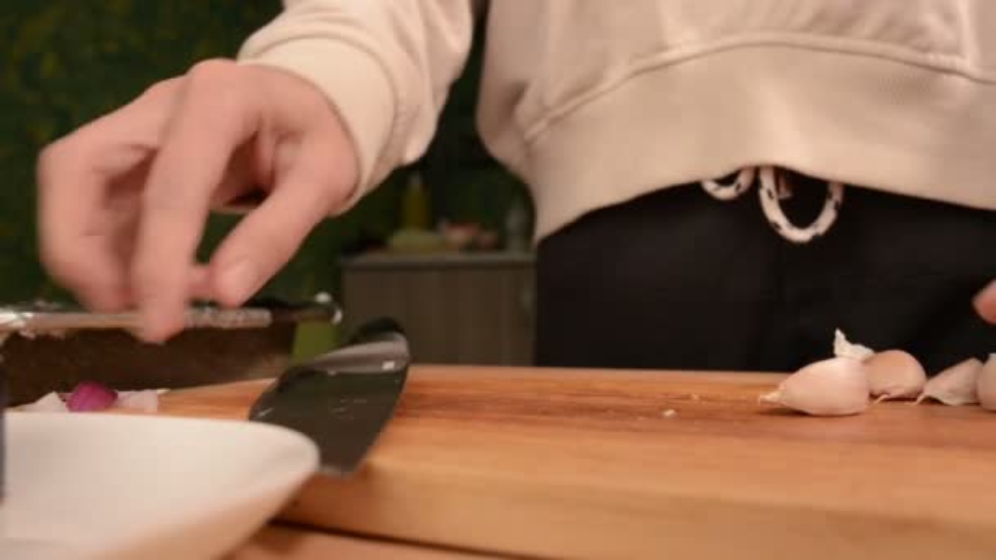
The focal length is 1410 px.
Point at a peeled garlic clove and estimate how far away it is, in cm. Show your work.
Pixel: (824, 388)
Edges: (760, 397), (867, 383)
Span in the image = √((867 − 760)² + (397 − 383)²) = 108 px
Actual span ≈ 3.3 cm
Distance from the camera = focal length × actual span ÷ span in the image = 1410 × 3.3 ÷ 108 = 43.1 cm
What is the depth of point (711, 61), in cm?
54.5
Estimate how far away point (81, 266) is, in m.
0.422
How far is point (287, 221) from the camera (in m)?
0.433
